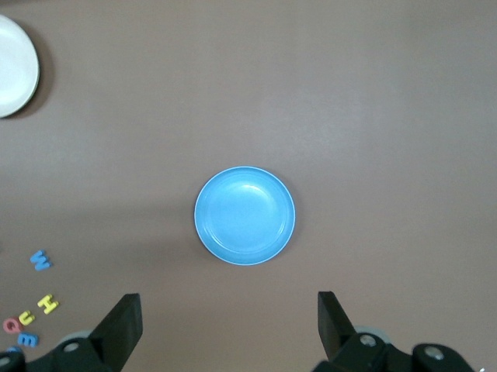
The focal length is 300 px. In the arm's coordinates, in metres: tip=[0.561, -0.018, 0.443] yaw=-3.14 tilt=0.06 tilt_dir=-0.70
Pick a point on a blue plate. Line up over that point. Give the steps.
Blue plate: at (244, 207)
Spot straight below the gripper: (253, 200)
Gap right in the picture ≈ -0.018 m
Gap up in the picture ≈ -0.014 m
Picture right, in the arm's axes = (cos(yaw), sin(yaw)) = (cos(-3.14), sin(-3.14)) = (-1.000, -0.002)
Picture up, in the arm's axes = (-sin(yaw), cos(yaw)) = (0.002, -1.000)
Move = gap right · picture right + gap up · picture up = -0.018 · (-1.000, -0.002) + (-0.014) · (0.002, -1.000) = (0.018, 0.014) m
Target = tip + move = (0.561, -0.018) + (0.018, 0.014) = (0.579, -0.004) m
Length of the move = √(0.018² + 0.014²) = 0.023 m
Lined up before the move (within 0.02 m)? 0.023 ≥ 0.02, so no
